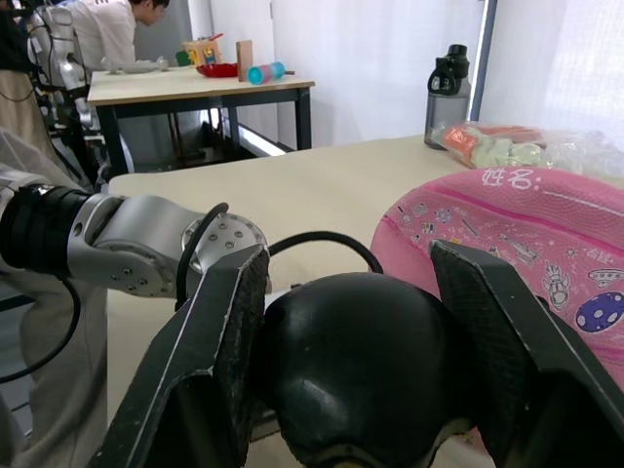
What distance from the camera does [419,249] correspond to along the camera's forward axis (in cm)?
24.5

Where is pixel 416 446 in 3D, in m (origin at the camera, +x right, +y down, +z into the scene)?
(0.017, 0.034, 0.060)

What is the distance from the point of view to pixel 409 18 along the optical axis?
3.532 ft

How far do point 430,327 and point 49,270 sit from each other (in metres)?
0.272

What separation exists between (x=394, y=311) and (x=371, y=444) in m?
0.024

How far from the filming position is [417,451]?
6.0cm

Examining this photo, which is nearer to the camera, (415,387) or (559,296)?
(415,387)

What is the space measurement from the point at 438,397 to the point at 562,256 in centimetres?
18.1

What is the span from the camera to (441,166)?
27.59 inches

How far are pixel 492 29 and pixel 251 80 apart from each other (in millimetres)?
867

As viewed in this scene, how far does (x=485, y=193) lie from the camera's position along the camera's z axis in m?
0.235

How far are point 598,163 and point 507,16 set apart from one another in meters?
0.421

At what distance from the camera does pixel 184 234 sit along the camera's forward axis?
25.4 cm

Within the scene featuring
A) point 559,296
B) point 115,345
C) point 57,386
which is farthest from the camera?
point 57,386

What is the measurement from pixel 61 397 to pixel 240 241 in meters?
0.636

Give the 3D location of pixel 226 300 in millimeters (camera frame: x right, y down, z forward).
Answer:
(-15, 12, 67)

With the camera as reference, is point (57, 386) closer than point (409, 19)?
Yes

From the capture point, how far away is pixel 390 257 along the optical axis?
0.823ft

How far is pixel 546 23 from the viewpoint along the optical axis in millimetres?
733

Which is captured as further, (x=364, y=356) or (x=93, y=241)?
(x=93, y=241)

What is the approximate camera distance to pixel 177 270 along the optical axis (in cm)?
23.9

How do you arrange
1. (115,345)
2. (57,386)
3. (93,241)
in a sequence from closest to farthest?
(93,241), (115,345), (57,386)

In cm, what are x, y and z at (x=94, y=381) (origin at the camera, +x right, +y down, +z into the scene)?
(-39.3, 27.1, 68.9)
